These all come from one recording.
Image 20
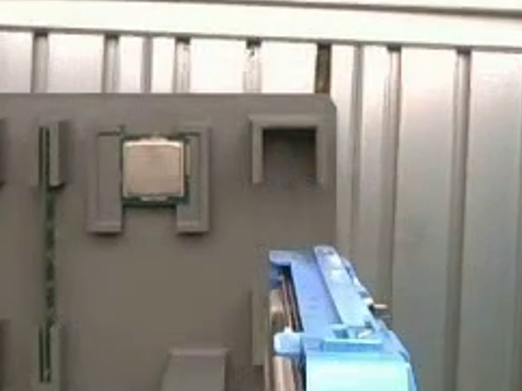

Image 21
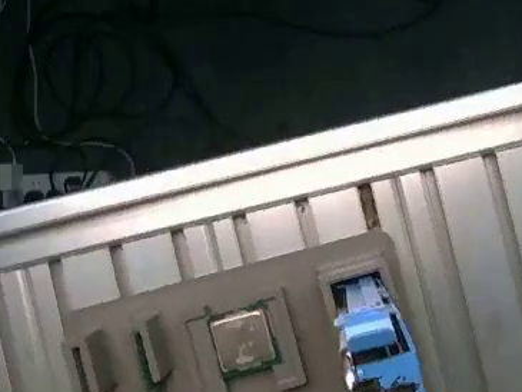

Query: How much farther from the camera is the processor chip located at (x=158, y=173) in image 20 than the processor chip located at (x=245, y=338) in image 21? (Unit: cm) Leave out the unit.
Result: 13.2
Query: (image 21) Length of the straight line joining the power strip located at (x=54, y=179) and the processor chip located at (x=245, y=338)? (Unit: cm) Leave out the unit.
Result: 101.2
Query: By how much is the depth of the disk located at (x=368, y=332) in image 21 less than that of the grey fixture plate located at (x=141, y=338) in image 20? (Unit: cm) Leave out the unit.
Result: 28.6
